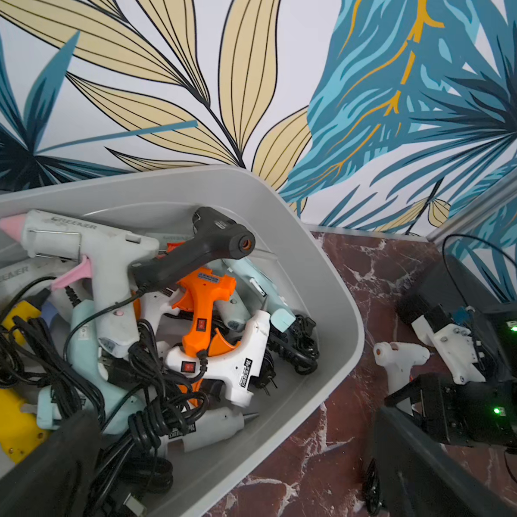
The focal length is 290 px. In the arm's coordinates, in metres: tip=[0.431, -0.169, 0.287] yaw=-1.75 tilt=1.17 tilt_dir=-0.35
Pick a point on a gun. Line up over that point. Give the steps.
Gun: pixel (400, 358)
Going straight down, the gripper lands at: (139, 471)
Gap right in the image ~ 0.345 m
Gap up in the image ~ 0.135 m
Image right, in the arm's axes = (cos(yaw), sin(yaw)) = (cos(-1.75), sin(-1.75)) = (-0.178, -0.984)
Image up, in the arm's axes = (-sin(yaw), cos(yaw)) = (0.984, -0.178)
Move = gap right * image right + gap up * image up = 0.345 * (-0.178, -0.984) + 0.135 * (0.984, -0.178) = (0.071, -0.364) m
Goal = tip + move = (0.431, -0.169) + (0.071, -0.364) = (0.502, -0.533) m
Length of the move = sqrt(0.071**2 + (-0.364)**2) = 0.371 m
Lined up already (within 0.02 m)? 0.371 >= 0.02, so no
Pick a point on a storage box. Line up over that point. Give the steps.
Storage box: pixel (336, 286)
Going straight down, the gripper lands at: (139, 471)
Gap right in the image ~ 0.224 m
Gap up in the image ~ 0.204 m
Image right, in the arm's axes = (cos(yaw), sin(yaw)) = (cos(-1.75), sin(-1.75)) = (-0.178, -0.984)
Image up, in the arm's axes = (-sin(yaw), cos(yaw)) = (0.984, -0.178)
Move = gap right * image right + gap up * image up = 0.224 * (-0.178, -0.984) + 0.204 * (0.984, -0.178) = (0.161, -0.257) m
Goal = tip + move = (0.431, -0.169) + (0.161, -0.257) = (0.592, -0.426) m
Length of the move = sqrt(0.161**2 + (-0.257)**2) = 0.303 m
Lined up already (within 0.02 m)? 0.303 >= 0.02, so no
